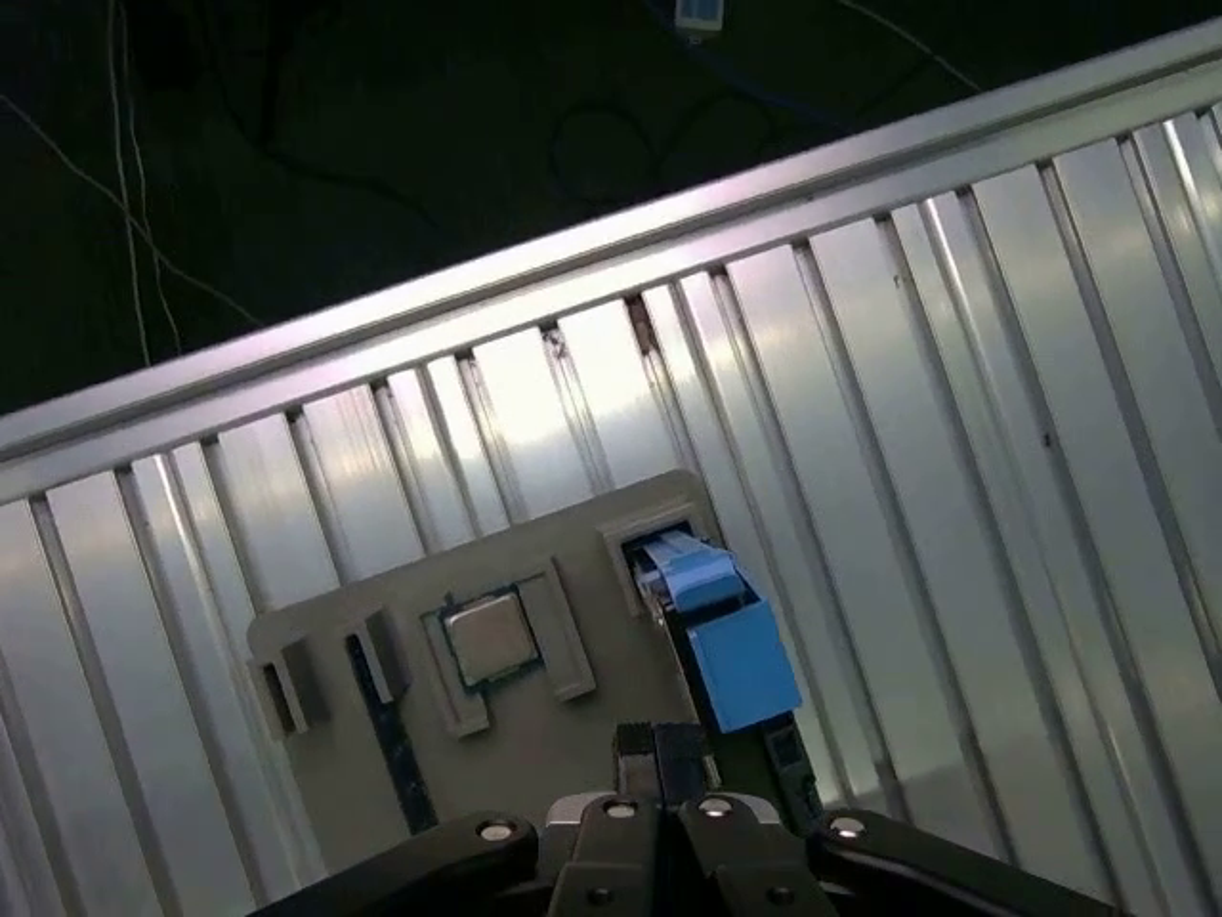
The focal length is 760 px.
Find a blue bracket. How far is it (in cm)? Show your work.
Pixel: (732, 631)
Edge pixels: (690, 641), (764, 600)
Apparent size = √((764 − 690)² + (641 − 600)²) = 85 px
Actual size ≈ 2.0 cm
Depth = focal length × actual size / apparent size = 760 × 2.0 / 85 = 17.9 cm
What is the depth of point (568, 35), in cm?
118.1
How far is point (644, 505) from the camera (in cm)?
32.9
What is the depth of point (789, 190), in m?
0.343
